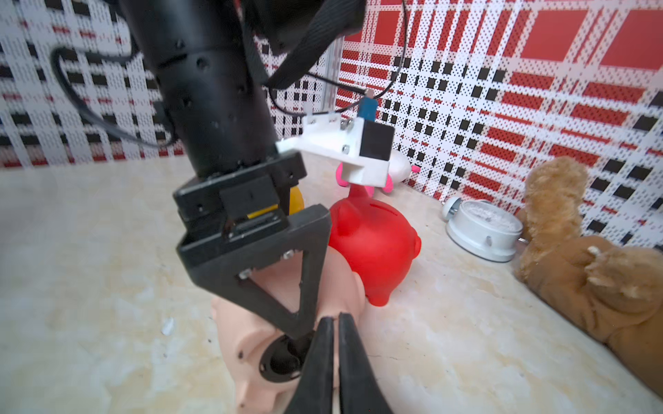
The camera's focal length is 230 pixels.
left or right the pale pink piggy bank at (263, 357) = left
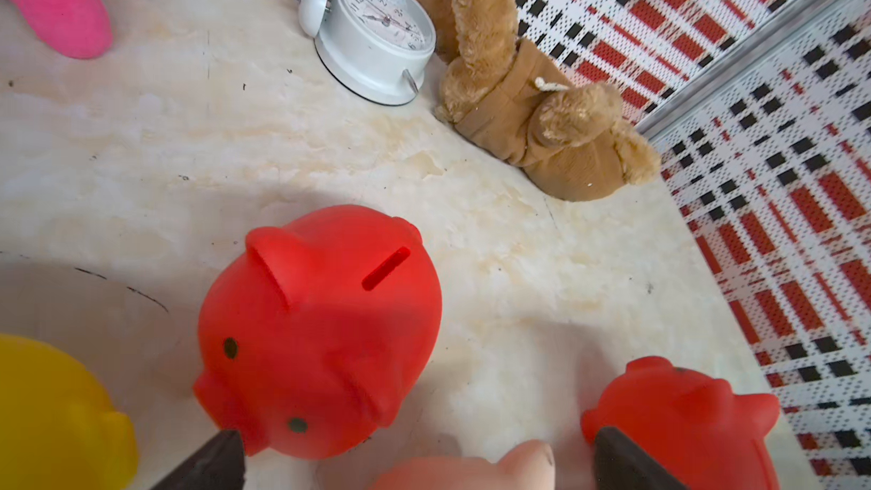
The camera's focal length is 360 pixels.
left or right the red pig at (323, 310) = left
